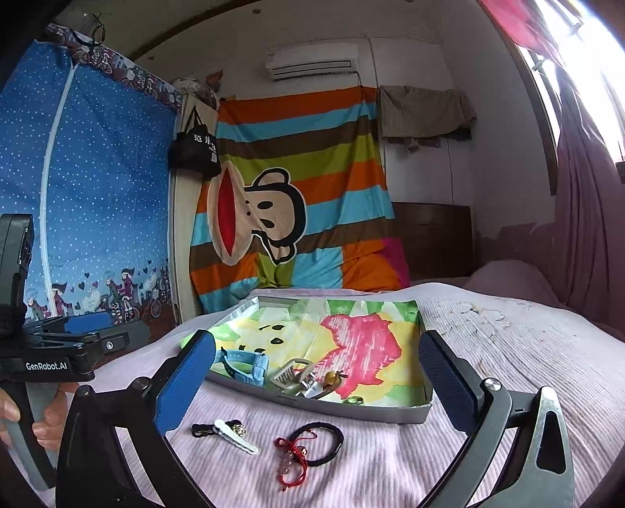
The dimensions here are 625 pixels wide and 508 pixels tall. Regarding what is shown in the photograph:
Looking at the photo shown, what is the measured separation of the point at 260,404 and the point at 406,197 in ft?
5.475

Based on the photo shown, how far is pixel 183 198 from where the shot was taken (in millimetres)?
1268

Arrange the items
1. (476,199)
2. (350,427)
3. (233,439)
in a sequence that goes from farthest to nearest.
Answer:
(476,199)
(350,427)
(233,439)

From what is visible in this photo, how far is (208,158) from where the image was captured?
1.211 m

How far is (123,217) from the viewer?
0.777 m

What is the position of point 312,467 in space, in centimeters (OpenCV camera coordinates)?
(-0.1, 18.4, 15.9)

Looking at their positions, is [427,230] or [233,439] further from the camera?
[427,230]

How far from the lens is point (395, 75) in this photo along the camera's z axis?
1.490 m

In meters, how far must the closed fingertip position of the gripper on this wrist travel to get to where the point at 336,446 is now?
0.149

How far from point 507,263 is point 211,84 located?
2865 mm

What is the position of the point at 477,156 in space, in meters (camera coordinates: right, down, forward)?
(1.215, -0.792, 1.344)

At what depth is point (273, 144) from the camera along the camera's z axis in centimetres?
157.8

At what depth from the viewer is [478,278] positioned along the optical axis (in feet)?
3.152

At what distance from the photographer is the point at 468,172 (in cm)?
148.9

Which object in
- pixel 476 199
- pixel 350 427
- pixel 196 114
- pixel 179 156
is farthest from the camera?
pixel 476 199

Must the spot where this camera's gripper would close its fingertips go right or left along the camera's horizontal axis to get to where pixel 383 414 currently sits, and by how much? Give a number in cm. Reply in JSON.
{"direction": "right", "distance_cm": 7.4}

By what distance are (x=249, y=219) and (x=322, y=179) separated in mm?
566

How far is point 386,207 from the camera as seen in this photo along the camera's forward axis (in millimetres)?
1524

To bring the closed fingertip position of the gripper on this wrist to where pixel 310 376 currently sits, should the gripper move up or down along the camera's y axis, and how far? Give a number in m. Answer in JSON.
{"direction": "down", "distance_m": 0.103}

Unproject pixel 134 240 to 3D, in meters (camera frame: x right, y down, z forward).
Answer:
(-0.802, -0.102, 0.848)

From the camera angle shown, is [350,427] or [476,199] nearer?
[350,427]

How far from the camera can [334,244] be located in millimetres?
1422

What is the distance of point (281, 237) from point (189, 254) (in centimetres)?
60.2

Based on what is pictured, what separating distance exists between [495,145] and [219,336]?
5.815ft

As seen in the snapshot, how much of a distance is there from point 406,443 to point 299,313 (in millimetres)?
336

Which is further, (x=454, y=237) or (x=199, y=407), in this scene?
(x=454, y=237)

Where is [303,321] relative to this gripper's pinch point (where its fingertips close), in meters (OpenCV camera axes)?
(-0.022, 0.077, 0.331)
